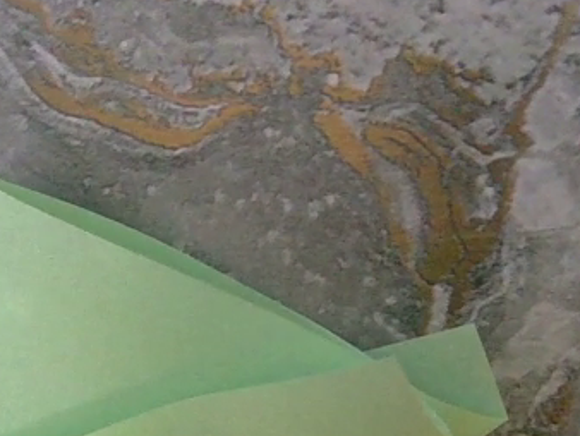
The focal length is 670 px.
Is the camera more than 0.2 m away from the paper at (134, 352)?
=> No.
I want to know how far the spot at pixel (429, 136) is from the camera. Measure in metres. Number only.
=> 0.084
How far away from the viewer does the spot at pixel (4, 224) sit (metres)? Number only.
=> 0.103
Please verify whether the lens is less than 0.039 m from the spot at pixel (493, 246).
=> No.
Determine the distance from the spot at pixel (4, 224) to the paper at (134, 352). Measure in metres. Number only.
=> 0.029
